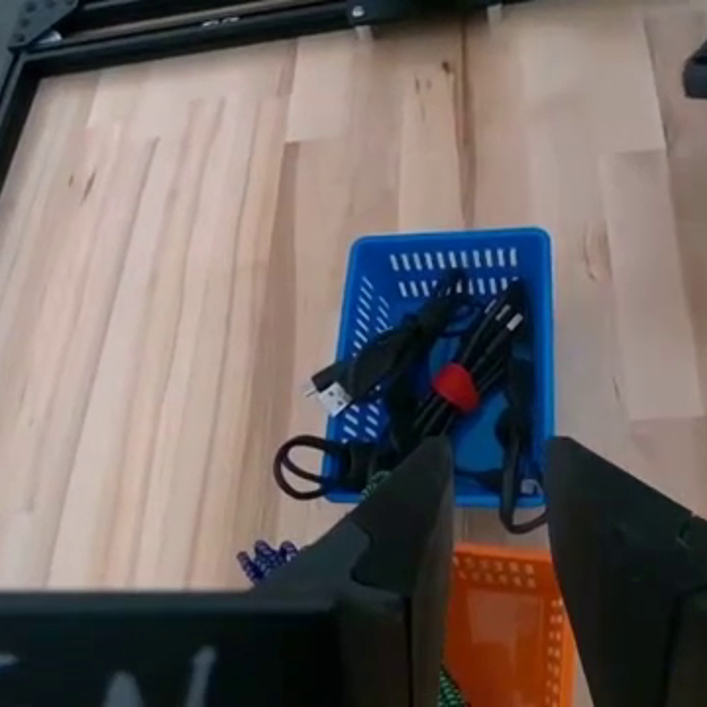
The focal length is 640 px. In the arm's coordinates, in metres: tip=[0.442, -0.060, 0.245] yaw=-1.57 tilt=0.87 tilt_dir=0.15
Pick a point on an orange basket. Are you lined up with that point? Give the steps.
Orange basket: pixel (507, 639)
Spot straight below the gripper: (547, 627)
Gap right in the image ≈ -0.020 m
Gap up in the image ≈ -0.005 m
Image right, in the arm's axes = (cos(yaw), sin(yaw)) = (cos(-1.57), sin(-1.57)) = (0.001, -1.000)
Image up, in the arm's axes = (-sin(yaw), cos(yaw)) = (1.000, 0.001)
Move = gap right × image right + gap up × image up = -0.020 × (0.001, -1.000) + (-0.005) × (1.000, 0.001) = (-0.005, 0.020) m
Goal = tip + move = (0.442, -0.060) + (-0.005, 0.020) = (0.437, -0.040) m
Length of the move = √((-0.005)² + 0.020²) = 0.021 m
Lined up (within 0.02 m)? 0.021 ≥ 0.02, so no
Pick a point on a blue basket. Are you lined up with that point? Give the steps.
Blue basket: pixel (397, 264)
Spot straight below the gripper: (547, 627)
Gap right in the image ≈ -0.073 m
Gap up in the image ≈ 0.199 m
Image right, in the arm's axes = (cos(yaw), sin(yaw)) = (cos(-1.57), sin(-1.57)) = (0.001, -1.000)
Image up, in the arm's axes = (-sin(yaw), cos(yaw)) = (1.000, 0.001)
Move = gap right × image right + gap up × image up = -0.073 × (0.001, -1.000) + 0.199 × (1.000, 0.001) = (0.199, 0.073) m
Goal = tip + move = (0.442, -0.060) + (0.199, 0.073) = (0.641, 0.013) m
Length of the move = √(0.199² + 0.073²) = 0.212 m
Lined up (within 0.02 m)? 0.212 ≥ 0.02, so no
